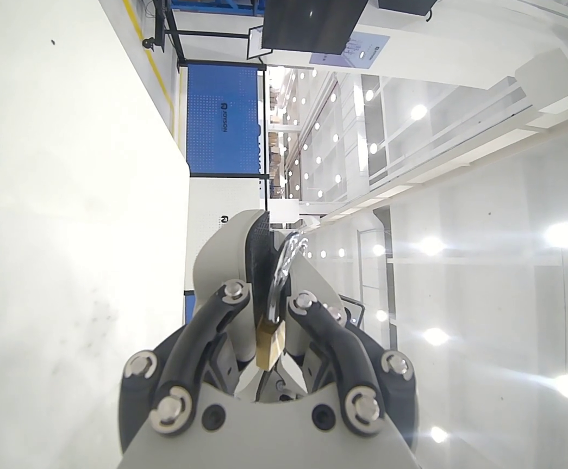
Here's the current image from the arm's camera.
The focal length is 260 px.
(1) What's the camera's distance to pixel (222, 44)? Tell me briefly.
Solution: Around 3.01 metres.
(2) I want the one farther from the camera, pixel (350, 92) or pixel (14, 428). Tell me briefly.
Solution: pixel (350, 92)
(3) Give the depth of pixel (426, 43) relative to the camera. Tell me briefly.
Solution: Roughly 3.07 metres from the viewpoint.
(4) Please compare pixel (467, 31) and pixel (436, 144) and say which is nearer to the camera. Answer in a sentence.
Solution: The nearer one is pixel (467, 31).
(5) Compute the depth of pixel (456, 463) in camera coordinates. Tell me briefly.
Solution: 6.48 metres, roughly.
